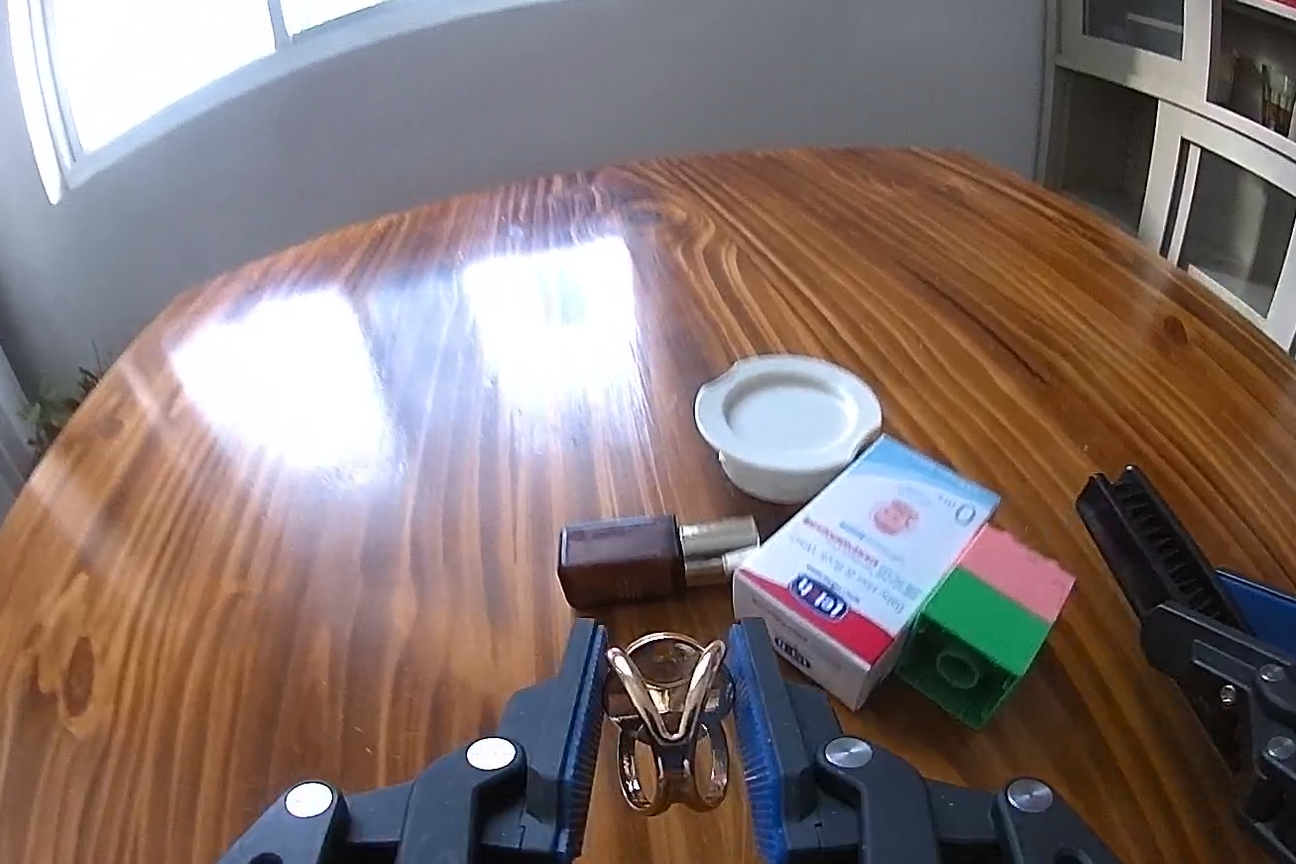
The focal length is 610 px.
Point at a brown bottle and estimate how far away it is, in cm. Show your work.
Location: (623, 557)
Endpoints: (653, 516), (664, 598)
Size in pixels = √((664 - 653)² + (598 - 516)²) = 83 px
True size ≈ 2.5 cm
Depth = focal length · true size / size in pixels = 610 · 2.5 / 83 = 18.4 cm
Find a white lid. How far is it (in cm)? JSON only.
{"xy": [786, 418], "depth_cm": 21.3}
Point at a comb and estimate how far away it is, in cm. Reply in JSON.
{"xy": [1143, 533], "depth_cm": 13.5}
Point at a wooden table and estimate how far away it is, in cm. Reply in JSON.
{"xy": [274, 611], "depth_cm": 18.9}
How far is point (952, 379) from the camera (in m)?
0.254
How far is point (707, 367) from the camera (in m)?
0.275
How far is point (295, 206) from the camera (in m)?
0.952
